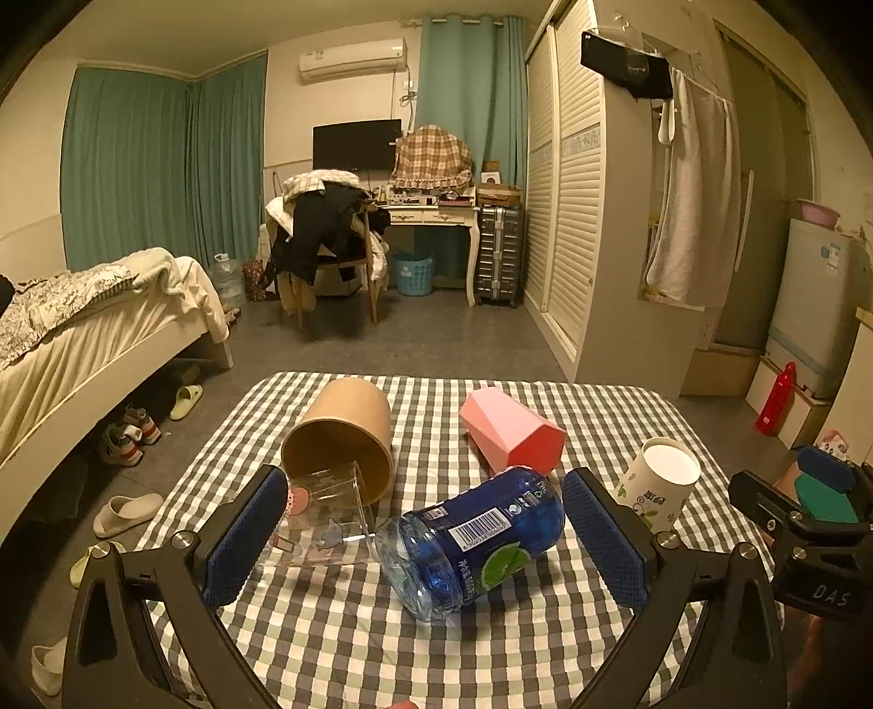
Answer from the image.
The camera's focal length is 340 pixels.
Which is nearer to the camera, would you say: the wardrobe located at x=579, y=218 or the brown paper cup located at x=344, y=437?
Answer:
Comparing the wardrobe located at x=579, y=218 with the brown paper cup located at x=344, y=437, the nearer to the camera is the brown paper cup.
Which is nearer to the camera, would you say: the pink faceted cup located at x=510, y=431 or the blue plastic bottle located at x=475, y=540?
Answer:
Comparing the pink faceted cup located at x=510, y=431 with the blue plastic bottle located at x=475, y=540, the nearer to the camera is the blue plastic bottle.
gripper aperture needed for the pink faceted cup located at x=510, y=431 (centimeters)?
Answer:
The estimated width of the pink faceted cup located at x=510, y=431 is 6.2 cm.
